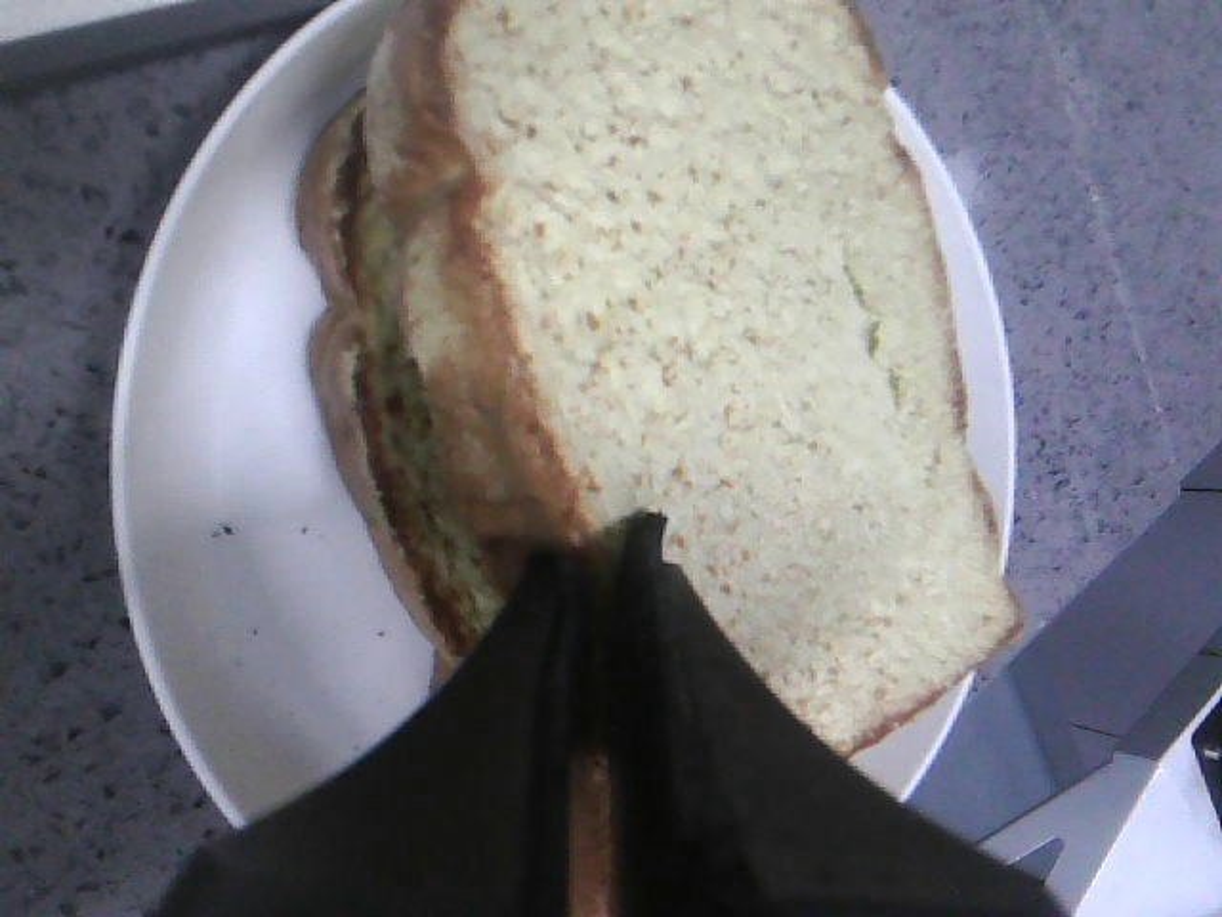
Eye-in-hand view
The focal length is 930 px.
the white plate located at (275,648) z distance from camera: 0.15 m.
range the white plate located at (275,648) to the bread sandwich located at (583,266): 0.08 m.
